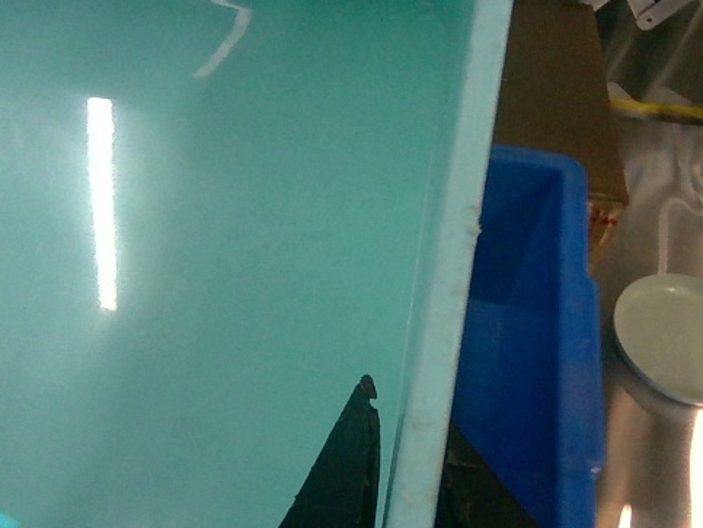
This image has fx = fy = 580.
Q1. Find the distance between the spot at (x=160, y=108) and the camera. (in mm) A rough figure will do. Say it as you would aloud.
A1. One hundred seventy-eight millimetres.

Q2. Distance of the spot at (x=312, y=256) from the lens? (in mm) A rough figure will do. Say it as you would aloud.
A2. One hundred sixty-three millimetres.

Q3. Of the spot at (x=249, y=32) and the spot at (x=644, y=325), which has the smaller depth?
A3. The spot at (x=249, y=32).

Q4. What's the length of the vector from the spot at (x=249, y=32) to the spot at (x=45, y=326)? (in mm) A rough figure will do. Say it as you would aloud.
A4. One hundred seven millimetres.

Q5. The spot at (x=45, y=326) — depth? (in mm) A rough figure will do. Say it as you would aloud.
A5. One hundred sixty-nine millimetres.

Q6. Tell me how far into the scene the spot at (x=237, y=90) sits, measured from the camera. (in mm) A rough figure will do. Say it as you would aloud.
A6. One hundred seventy-five millimetres.

Q7. i need the depth for the spot at (x=412, y=10)
(in mm) A rough figure will do. Say it as you would aloud.
A7. One hundred seventy-one millimetres.

